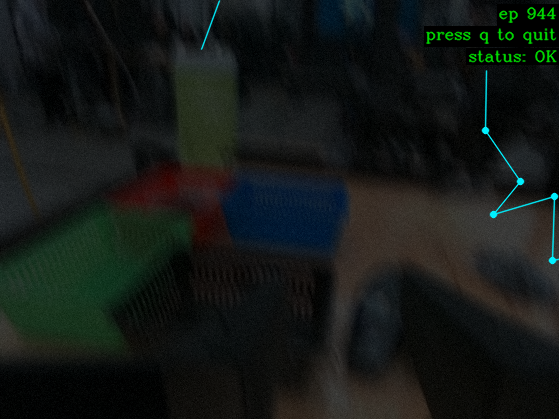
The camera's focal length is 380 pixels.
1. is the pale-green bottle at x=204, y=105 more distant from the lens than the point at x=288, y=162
no
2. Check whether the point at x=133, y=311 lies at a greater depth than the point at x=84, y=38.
no
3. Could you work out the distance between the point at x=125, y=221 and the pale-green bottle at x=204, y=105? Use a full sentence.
Going straight from the point at x=125, y=221 to the pale-green bottle at x=204, y=105 covers 31.1 cm.
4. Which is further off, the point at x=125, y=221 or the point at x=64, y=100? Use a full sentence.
Measured from the camera, the farther of the point at x=125, y=221 and the point at x=64, y=100 is the point at x=64, y=100.
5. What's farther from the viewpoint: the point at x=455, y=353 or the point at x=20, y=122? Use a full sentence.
Of the point at x=455, y=353 and the point at x=20, y=122, the one with the larger depth is the point at x=20, y=122.
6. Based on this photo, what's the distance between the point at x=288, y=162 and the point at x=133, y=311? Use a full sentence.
A straight line from the point at x=288, y=162 to the point at x=133, y=311 would be 53.6 cm long.
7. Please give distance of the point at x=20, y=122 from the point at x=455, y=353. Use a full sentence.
The 3D distance between the point at x=20, y=122 and the point at x=455, y=353 comes to 561.0 cm.
